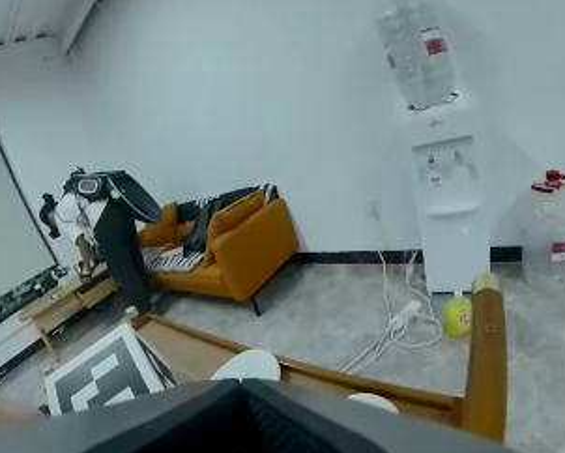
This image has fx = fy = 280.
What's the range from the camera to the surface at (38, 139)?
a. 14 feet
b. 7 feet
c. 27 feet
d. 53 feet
b.
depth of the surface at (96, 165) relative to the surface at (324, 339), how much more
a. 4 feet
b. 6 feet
a.
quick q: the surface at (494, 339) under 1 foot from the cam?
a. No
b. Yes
b.
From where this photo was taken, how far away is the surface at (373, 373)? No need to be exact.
3 feet
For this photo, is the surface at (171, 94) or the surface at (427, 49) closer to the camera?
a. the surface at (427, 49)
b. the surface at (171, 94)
a.
